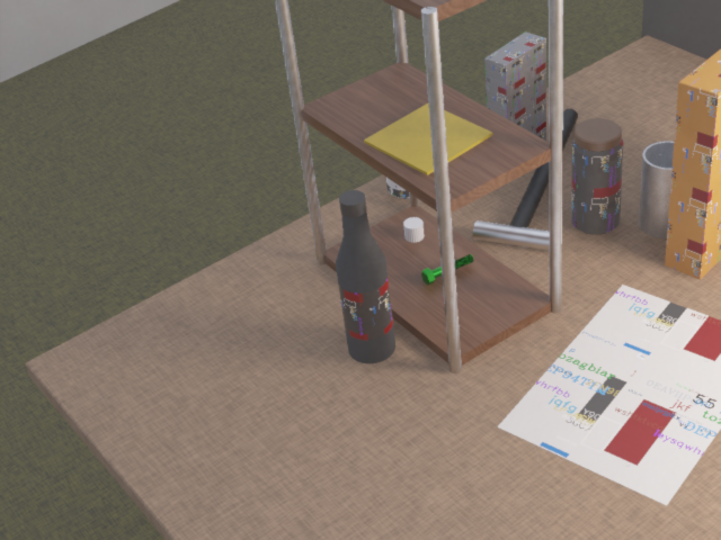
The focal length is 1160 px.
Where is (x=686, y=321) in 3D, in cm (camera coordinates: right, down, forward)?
(40.3, 6.3, 144.0)

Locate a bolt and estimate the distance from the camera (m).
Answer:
(436, 272), 1.519 m

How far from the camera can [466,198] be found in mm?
1281

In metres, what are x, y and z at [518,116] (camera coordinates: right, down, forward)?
(0.232, -0.225, 1.704)

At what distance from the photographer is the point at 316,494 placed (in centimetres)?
128.6

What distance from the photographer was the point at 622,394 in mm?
1355

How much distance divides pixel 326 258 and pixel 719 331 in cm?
52.3

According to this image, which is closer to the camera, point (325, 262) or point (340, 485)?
point (340, 485)

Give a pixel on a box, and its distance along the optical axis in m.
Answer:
[519, 82], 1.673 m

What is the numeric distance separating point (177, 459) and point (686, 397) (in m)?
0.592

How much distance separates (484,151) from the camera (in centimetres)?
133.6

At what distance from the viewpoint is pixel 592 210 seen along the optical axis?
5.127 feet

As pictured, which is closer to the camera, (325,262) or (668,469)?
(668,469)

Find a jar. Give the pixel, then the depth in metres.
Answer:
(596, 176), 1.526 metres

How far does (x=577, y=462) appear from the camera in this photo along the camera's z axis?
4.204 ft

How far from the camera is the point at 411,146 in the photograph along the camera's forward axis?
135.3 cm

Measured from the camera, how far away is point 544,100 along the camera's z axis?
1.740 m

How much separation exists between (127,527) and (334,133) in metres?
0.994

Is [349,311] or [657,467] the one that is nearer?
[657,467]

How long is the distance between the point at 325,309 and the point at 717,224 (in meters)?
0.512
